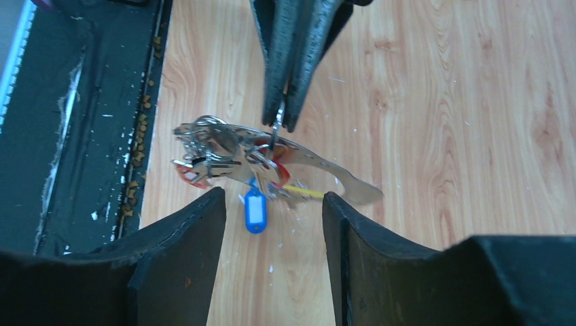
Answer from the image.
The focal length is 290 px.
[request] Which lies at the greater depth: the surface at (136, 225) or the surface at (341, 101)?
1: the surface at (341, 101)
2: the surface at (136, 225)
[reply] 1
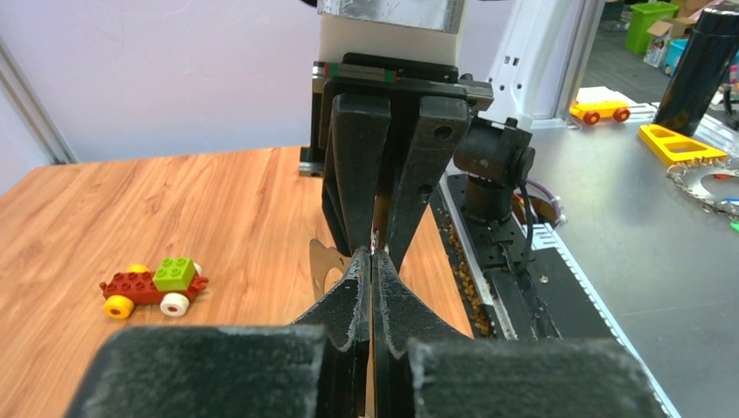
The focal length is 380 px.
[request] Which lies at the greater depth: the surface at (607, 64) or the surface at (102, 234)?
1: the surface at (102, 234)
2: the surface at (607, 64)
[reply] 2
